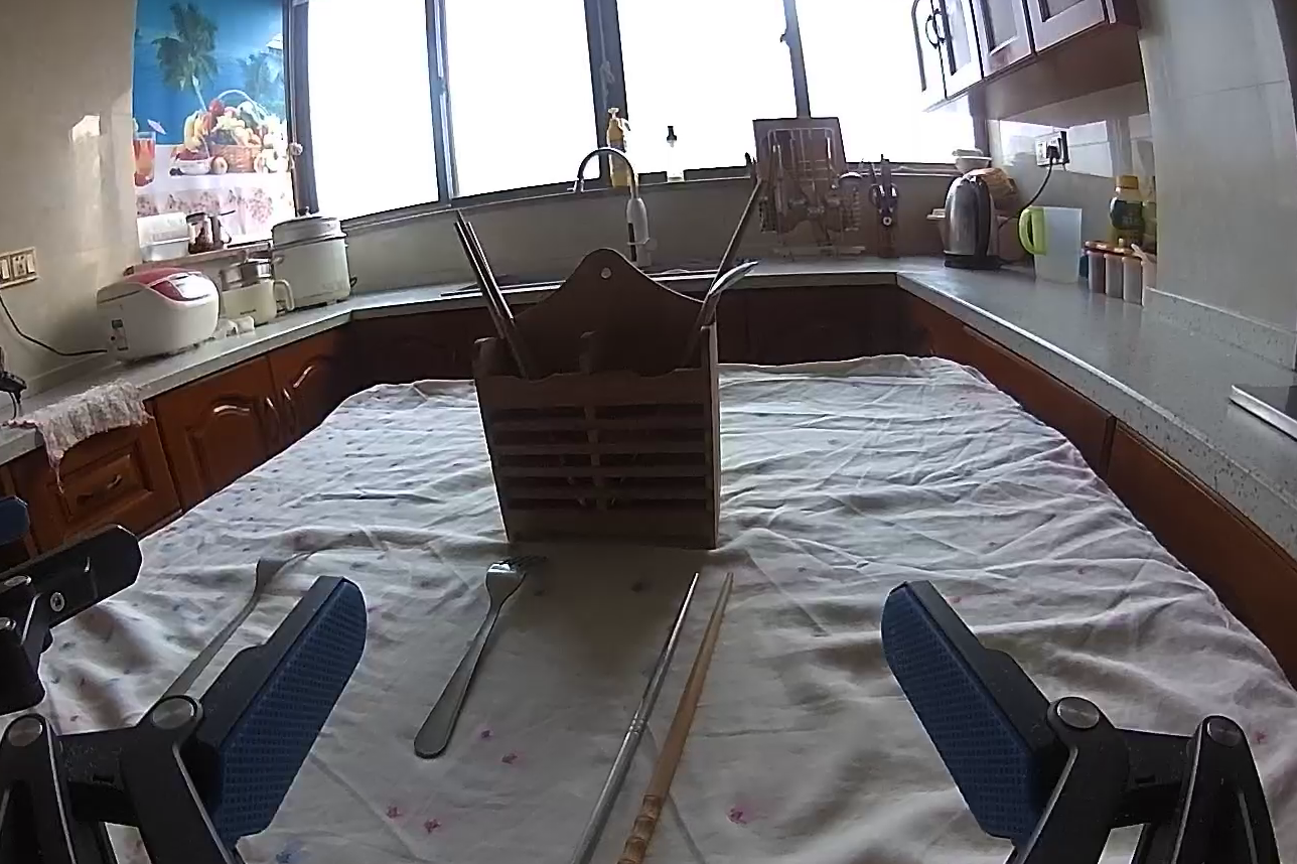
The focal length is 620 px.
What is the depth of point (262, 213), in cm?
204.7
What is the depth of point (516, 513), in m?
0.404
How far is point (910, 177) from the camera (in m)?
1.653
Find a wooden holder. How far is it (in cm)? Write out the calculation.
Position in the image: (603, 456)
Edge pixels: (596, 252), (596, 538)
Apparent size = 538 - 252 = 286 px
Physical size ≈ 19.0 cm
Depth = focal length · physical size / apparent size = 620 · 19.0 / 286 = 41.2 cm
